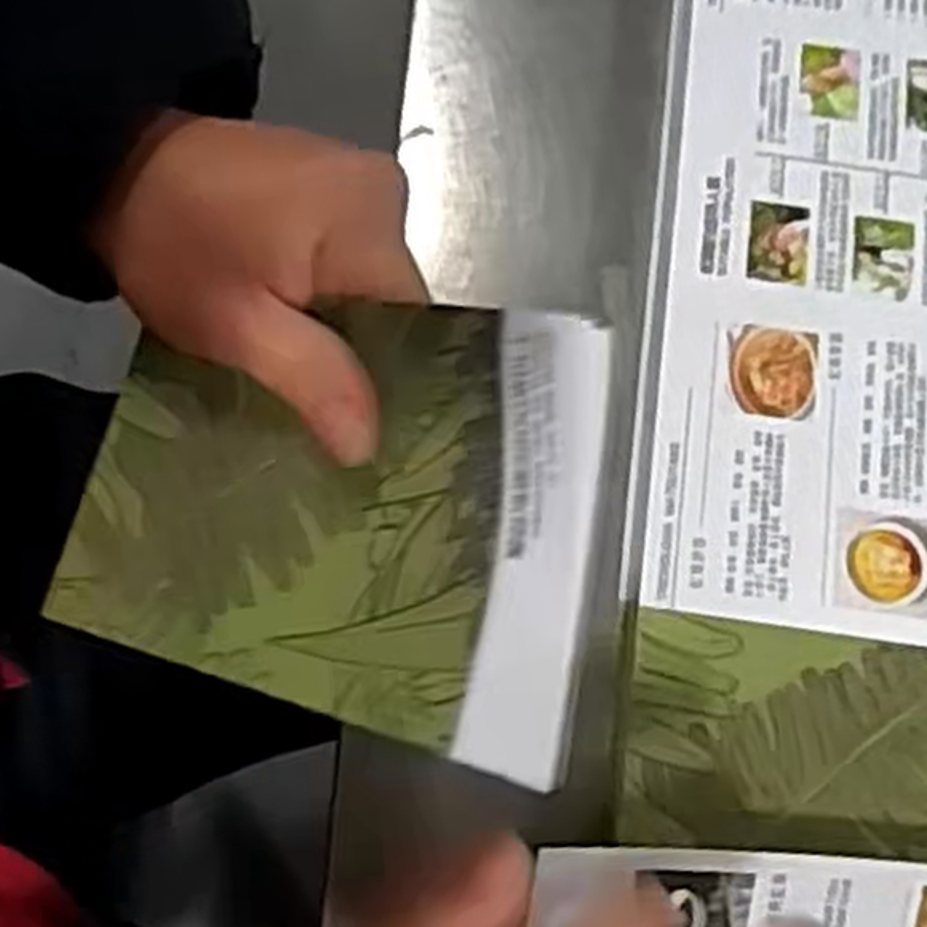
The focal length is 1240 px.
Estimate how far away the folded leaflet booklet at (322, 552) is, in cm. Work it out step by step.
Edges: (60, 552), (593, 552)
True span: about 14.7 cm
Span in pixels = 593 - 60 = 533 px
Depth = focal length * true span / span in pixels = 1240 * 14.7 / 533 = 34.2 cm
